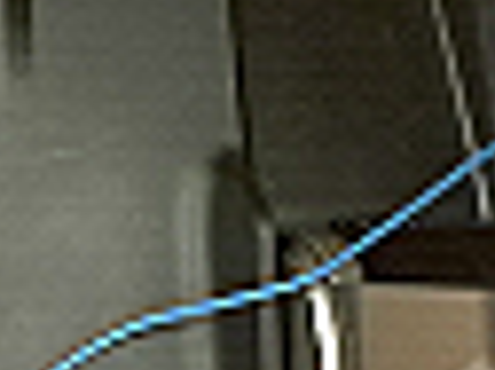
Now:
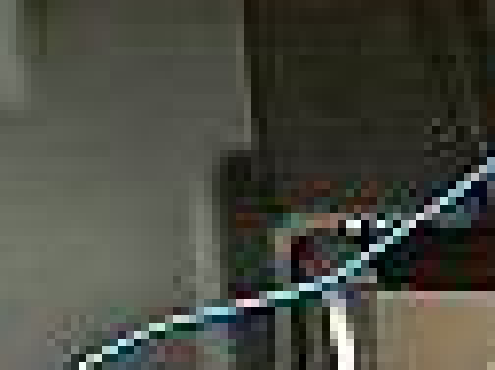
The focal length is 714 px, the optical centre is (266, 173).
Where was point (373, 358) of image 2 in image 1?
[357, 355]
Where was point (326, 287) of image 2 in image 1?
[307, 287]
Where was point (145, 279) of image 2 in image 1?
[130, 277]
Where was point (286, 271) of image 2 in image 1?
[271, 270]
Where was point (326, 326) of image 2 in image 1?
[310, 324]
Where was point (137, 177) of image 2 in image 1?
[122, 174]
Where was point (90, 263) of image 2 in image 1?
[75, 261]
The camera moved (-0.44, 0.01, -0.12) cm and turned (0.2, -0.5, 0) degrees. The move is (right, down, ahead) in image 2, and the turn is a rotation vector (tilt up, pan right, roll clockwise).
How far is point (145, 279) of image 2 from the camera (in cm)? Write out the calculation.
In image 1: (130, 277)
Lens distortion: small
With the camera's turn undone = (130, 277) rotated by (-0.2, 0.5, 0) degrees = (136, 279)
Disparity in x = 136 - 145 = -9 px, too small to triangulate
Depth by eye ≈ 39.9 cm
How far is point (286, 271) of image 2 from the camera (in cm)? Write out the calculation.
In image 1: (271, 270)
Lens distortion: small
With the camera's turn undone = (271, 270) rotated by (-0.2, 0.5, 0) degrees = (277, 273)
Disparity in x = 277 - 286 = -9 px, too small to triangulate
Depth by eye ≈ 37.7 cm
